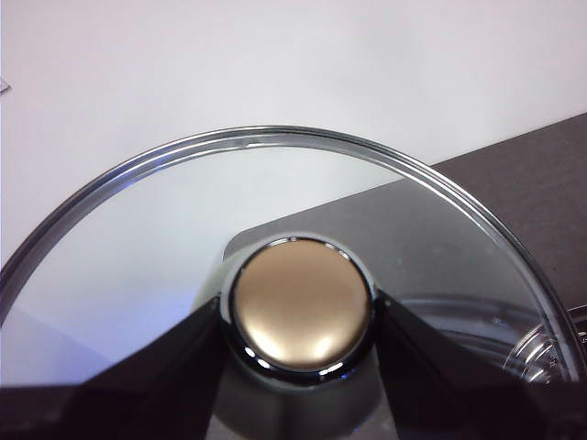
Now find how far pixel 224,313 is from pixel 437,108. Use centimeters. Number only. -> 71.3
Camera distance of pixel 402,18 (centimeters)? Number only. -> 66.8
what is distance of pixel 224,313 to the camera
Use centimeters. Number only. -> 11.2
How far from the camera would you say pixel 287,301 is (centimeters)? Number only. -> 10.7
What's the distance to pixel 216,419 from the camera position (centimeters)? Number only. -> 12.9
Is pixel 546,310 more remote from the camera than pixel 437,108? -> no
